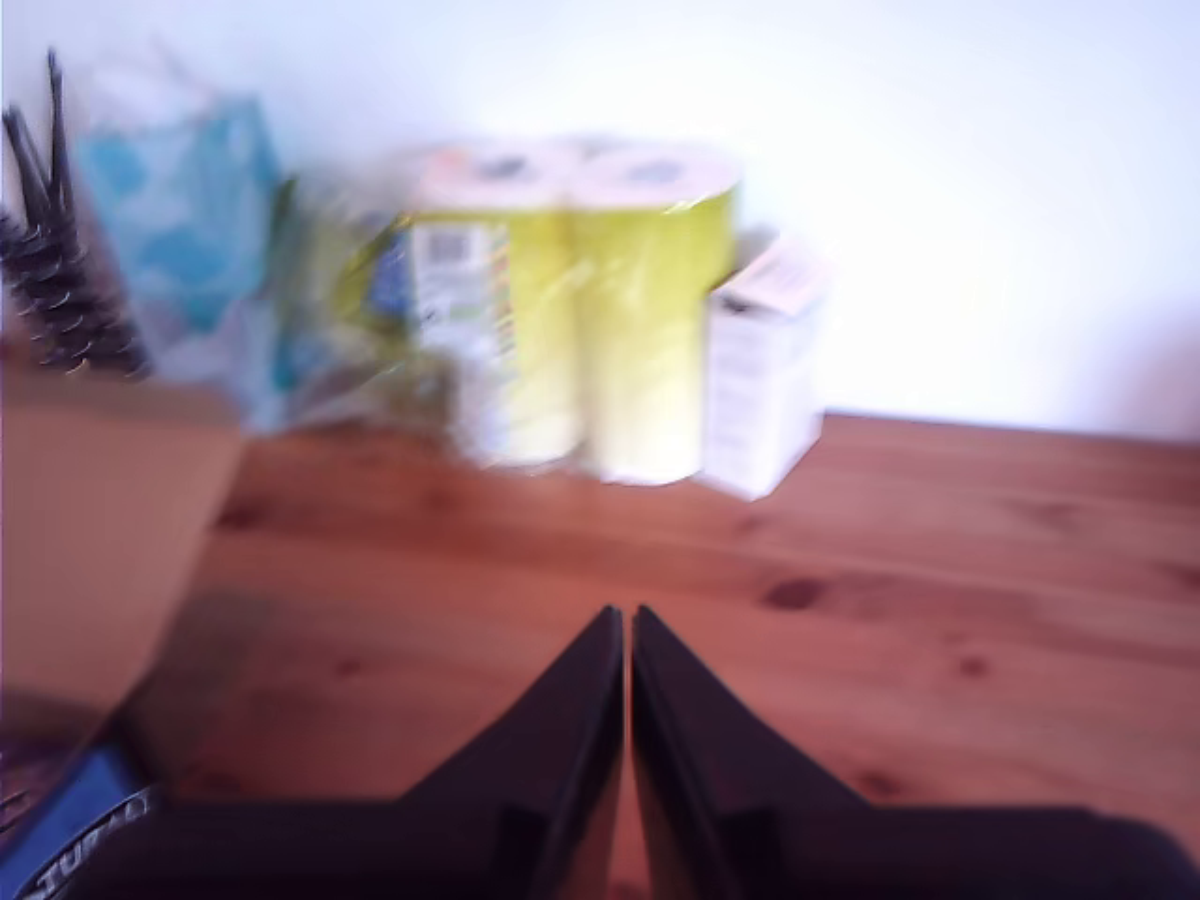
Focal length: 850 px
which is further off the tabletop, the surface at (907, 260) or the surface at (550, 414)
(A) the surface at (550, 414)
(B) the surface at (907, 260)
B
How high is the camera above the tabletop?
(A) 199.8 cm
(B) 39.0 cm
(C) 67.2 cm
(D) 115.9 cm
B
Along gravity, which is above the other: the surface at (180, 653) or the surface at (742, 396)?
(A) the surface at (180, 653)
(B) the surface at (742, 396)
B
